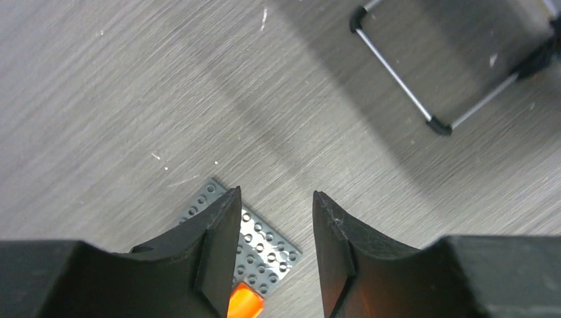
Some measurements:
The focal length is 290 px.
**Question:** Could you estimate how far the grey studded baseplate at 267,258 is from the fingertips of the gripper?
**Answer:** About 17.8 cm straight-line.

